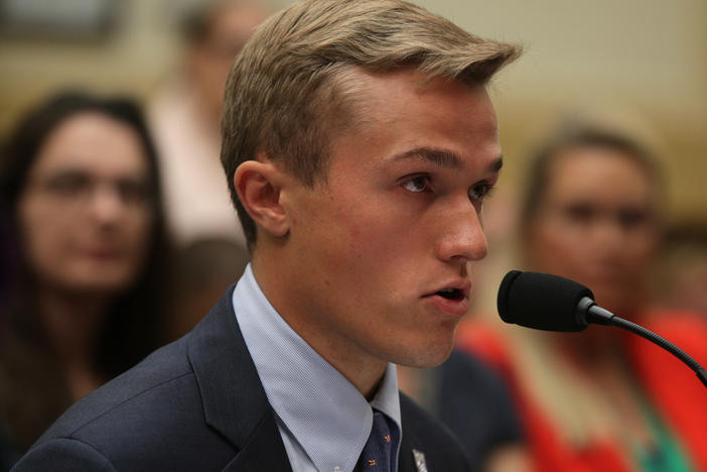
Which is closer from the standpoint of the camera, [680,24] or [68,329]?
[68,329]

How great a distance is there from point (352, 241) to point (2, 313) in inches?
91.8

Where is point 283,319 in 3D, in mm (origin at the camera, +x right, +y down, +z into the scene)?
(-95, 112, 2834)

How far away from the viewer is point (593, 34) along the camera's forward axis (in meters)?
12.2

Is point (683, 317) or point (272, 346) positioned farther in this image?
point (683, 317)

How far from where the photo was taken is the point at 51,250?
5.05 meters

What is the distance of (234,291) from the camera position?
300 centimetres

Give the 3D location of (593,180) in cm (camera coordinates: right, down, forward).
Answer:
(66, -15, 579)

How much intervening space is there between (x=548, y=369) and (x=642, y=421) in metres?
0.28

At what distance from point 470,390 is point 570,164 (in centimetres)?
91

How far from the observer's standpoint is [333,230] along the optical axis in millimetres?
2705

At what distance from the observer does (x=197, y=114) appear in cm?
718

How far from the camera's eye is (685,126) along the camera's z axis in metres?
12.5

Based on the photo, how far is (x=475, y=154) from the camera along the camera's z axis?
2744 mm

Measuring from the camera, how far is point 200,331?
2.87m

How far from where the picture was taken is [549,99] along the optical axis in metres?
11.7

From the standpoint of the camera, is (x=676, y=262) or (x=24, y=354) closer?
(x=24, y=354)

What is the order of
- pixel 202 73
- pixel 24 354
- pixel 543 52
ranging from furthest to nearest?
pixel 543 52 > pixel 202 73 > pixel 24 354

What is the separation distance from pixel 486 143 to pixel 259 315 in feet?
1.28

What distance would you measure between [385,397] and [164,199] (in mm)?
2486

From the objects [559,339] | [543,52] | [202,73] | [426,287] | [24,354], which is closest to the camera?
[426,287]

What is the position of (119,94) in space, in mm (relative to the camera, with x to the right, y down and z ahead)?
(-648, -392, 5797)

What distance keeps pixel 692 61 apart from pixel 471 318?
19.2ft
